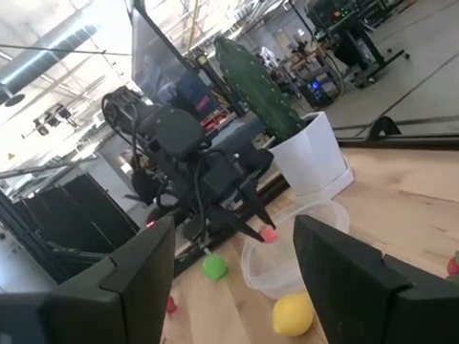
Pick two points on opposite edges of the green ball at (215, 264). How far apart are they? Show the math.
Real size: about 4.9 cm
Edge pixels: (215, 254), (215, 279)
Size in pixels = 279 - 254 = 25 px
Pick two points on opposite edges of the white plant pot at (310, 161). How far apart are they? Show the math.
Real size: about 11.5 cm
Edge pixels: (281, 173), (339, 147)
Size in pixels = sqrt((339 - 281)^2 + (173 - 147)^2) = 64 px
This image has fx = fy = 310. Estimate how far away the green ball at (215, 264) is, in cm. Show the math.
Distance = focal length * real size / size in pixels = 310 * 4.9 / 25 = 60.8 cm
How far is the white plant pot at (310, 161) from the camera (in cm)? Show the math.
Distance = focal length * real size / size in pixels = 310 * 11.5 / 64 = 55.7 cm
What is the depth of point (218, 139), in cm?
133.7
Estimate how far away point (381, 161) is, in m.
0.573
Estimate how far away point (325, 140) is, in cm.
56.3
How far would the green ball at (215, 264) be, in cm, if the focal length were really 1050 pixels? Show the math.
Distance = focal length * real size / size in pixels = 1050 * 4.9 / 25 = 205.8 cm
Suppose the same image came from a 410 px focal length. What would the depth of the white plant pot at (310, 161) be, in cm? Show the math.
Distance = focal length * real size / size in pixels = 410 * 11.5 / 64 = 73.7 cm
